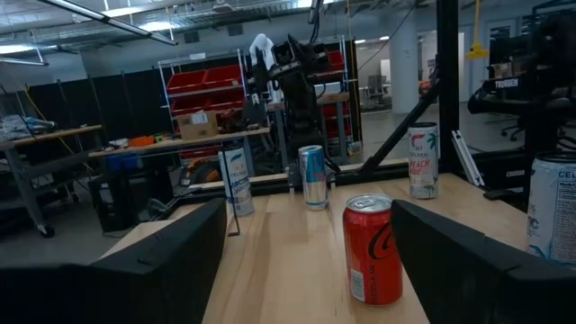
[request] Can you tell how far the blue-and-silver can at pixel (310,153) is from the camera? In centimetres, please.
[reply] about 60.3 cm
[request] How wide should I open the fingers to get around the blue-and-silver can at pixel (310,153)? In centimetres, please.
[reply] about 4.8 cm
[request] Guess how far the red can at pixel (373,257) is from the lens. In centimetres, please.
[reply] about 31.8 cm
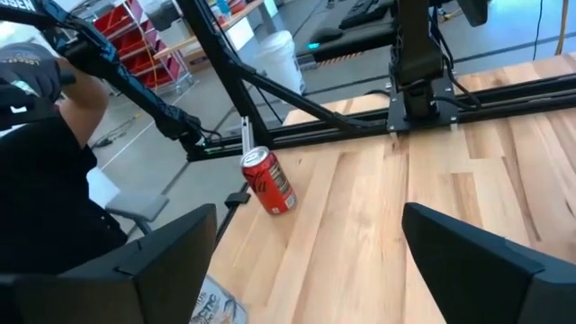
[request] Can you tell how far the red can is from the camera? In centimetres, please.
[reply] about 48.2 cm
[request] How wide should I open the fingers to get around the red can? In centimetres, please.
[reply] about 6.1 cm
